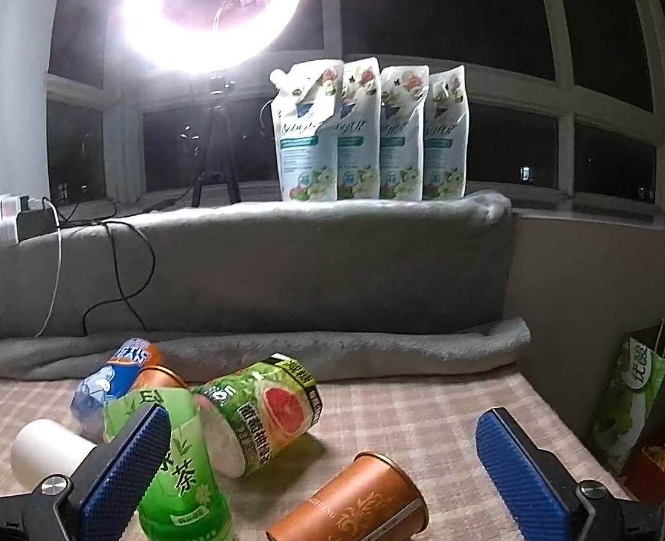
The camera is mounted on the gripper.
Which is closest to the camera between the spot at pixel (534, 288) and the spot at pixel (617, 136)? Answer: the spot at pixel (534, 288)
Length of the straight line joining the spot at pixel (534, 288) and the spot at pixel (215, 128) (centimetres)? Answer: 50.2 cm
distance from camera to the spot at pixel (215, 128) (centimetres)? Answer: 48.4 cm
